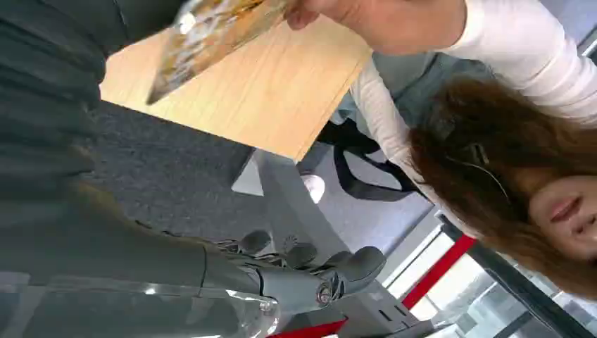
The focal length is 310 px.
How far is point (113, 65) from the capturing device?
1.117 ft

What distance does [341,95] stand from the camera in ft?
1.821

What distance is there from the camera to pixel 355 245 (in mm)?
2785

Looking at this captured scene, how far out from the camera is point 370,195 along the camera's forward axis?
934 mm

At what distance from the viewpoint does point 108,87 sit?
35.1 centimetres

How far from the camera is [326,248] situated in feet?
3.918

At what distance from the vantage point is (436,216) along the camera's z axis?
10.530 ft
